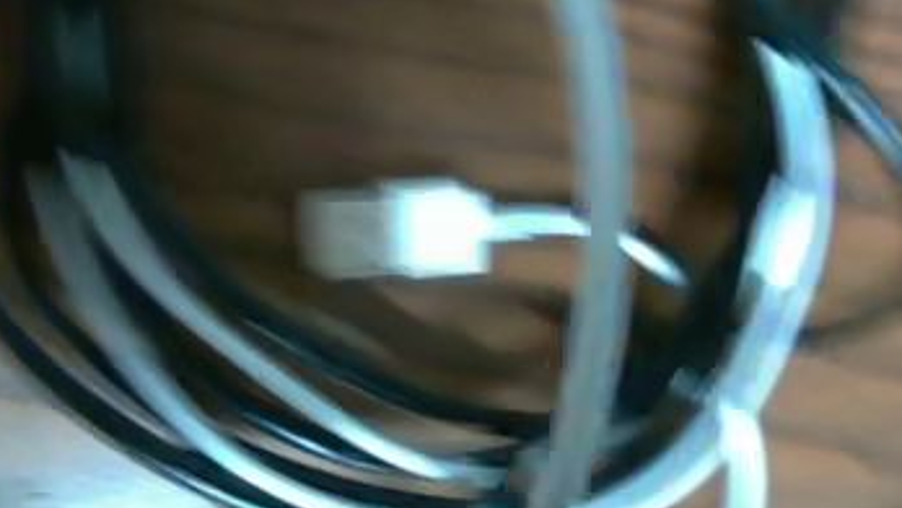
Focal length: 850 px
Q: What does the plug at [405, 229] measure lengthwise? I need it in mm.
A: 31 mm
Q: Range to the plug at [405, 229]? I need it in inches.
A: 5.2 in
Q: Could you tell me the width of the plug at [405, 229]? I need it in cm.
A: 1.5 cm
